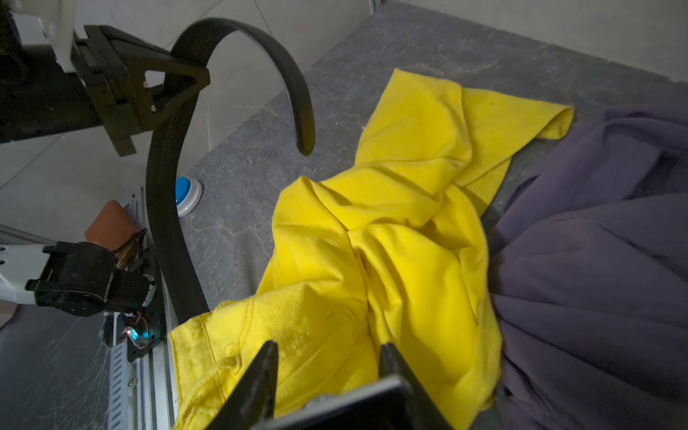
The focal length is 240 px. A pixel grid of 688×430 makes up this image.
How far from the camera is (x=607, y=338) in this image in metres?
0.143

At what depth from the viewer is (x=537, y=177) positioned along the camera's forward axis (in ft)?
0.833

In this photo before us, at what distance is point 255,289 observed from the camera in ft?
1.196

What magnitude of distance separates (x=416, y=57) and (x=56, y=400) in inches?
33.93

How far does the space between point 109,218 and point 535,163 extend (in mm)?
812

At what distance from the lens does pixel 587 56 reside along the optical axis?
0.324 m

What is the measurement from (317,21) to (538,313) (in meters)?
0.690

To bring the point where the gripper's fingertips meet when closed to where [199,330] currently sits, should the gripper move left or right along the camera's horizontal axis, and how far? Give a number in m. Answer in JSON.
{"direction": "left", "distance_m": 0.129}

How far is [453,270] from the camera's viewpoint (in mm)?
224

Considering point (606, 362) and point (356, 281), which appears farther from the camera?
point (356, 281)

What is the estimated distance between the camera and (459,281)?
0.215m

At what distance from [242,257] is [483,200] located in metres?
0.360

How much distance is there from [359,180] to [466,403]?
0.218 m

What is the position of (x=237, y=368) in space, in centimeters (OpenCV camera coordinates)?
(-7.8, 11.8, 20.0)

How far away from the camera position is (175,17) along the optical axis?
0.469 metres

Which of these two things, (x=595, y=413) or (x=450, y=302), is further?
(x=450, y=302)

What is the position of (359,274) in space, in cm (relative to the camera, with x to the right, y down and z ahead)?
(2.9, 5.6, 24.7)

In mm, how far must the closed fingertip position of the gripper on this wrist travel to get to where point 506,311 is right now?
162

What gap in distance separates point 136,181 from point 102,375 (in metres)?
0.408

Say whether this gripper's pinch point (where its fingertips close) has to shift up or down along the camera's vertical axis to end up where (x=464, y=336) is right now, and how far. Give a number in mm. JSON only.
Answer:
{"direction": "down", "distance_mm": 41}

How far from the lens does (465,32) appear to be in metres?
0.429

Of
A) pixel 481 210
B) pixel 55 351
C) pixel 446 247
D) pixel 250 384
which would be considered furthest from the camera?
pixel 55 351

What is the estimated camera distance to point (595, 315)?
0.149m

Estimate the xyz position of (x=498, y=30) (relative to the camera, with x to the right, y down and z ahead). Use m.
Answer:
(0.279, -0.286, 0.400)

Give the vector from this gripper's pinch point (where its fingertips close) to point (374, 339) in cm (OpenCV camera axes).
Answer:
(3.9, 5.8, 13.0)

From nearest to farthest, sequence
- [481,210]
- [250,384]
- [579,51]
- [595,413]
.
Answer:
[250,384] < [595,413] < [481,210] < [579,51]
